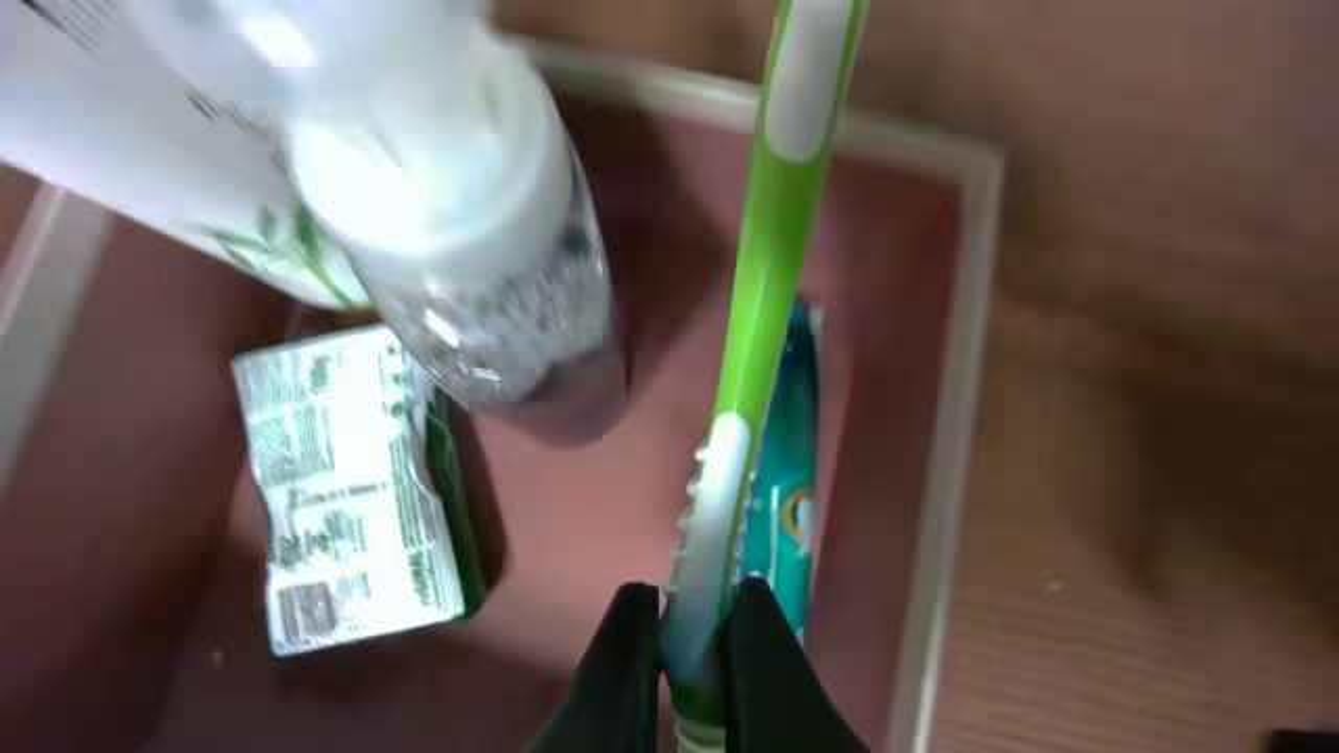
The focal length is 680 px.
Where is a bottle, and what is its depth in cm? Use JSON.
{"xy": [434, 170], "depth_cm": 9.5}
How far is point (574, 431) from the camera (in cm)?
20.2
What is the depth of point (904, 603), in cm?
13.6
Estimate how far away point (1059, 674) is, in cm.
21.2
